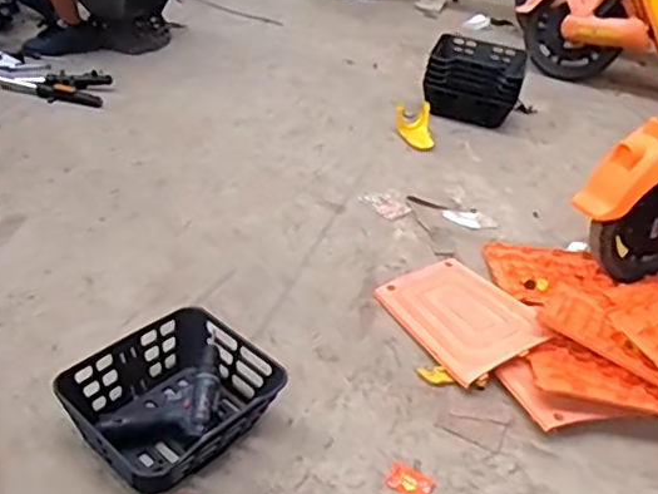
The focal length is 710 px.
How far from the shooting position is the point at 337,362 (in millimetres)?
1406

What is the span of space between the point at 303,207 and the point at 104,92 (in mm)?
887

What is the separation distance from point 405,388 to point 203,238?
635mm

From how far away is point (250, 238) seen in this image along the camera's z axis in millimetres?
1743

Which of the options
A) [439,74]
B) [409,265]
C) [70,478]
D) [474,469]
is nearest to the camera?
[70,478]

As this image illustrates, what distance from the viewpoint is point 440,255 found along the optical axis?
5.831ft

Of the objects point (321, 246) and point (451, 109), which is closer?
point (321, 246)

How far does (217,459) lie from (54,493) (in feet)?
0.86

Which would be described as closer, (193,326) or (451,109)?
(193,326)

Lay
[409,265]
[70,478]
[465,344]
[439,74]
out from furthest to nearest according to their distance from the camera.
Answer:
1. [439,74]
2. [409,265]
3. [465,344]
4. [70,478]

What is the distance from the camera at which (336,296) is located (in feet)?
5.17

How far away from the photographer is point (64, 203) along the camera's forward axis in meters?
1.74

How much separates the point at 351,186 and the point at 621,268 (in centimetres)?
72.7

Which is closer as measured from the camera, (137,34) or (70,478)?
(70,478)

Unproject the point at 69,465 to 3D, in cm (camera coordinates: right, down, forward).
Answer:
(-42.6, 35.9, 113.3)

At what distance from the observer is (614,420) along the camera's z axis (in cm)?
137.6

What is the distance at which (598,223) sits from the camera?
5.520 ft

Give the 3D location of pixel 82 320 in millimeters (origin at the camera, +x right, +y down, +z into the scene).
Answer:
(-504, 150, 1409)

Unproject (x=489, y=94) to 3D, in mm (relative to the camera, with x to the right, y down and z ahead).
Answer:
(535, -511, 2414)

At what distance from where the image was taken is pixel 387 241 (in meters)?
1.80

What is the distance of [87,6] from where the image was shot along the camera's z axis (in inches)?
98.74

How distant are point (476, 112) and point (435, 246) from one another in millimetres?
822

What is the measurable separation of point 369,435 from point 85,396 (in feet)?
1.65
